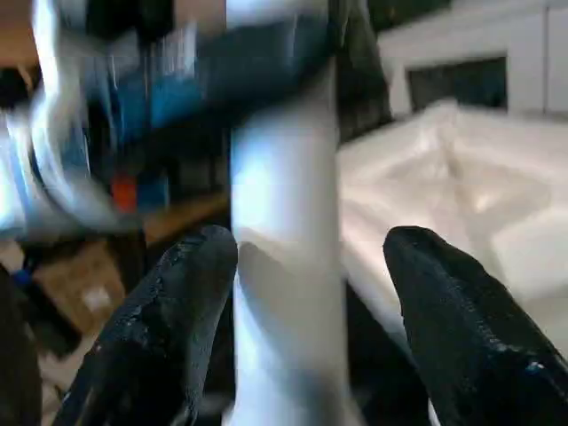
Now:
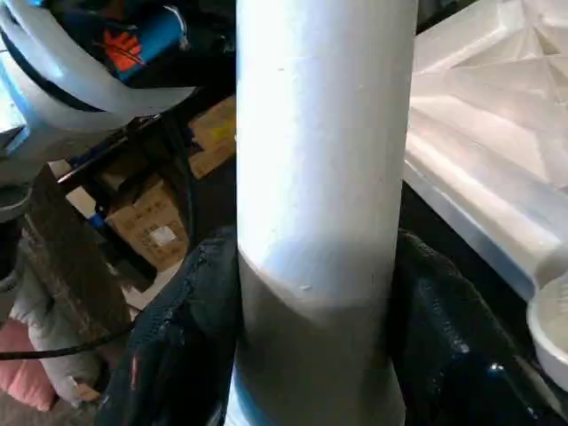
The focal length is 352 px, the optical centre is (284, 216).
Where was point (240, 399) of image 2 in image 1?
out of view
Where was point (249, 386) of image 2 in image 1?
out of view
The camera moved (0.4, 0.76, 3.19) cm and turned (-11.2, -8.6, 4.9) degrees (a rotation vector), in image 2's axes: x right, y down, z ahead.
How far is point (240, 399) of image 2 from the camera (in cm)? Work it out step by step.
Match in image 1: out of view, so can't triangulate
Depth by eye ≈ 9.2 cm
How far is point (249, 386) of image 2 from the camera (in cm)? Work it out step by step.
Match in image 1: out of view, so can't triangulate
Depth by eye ≈ 8.9 cm
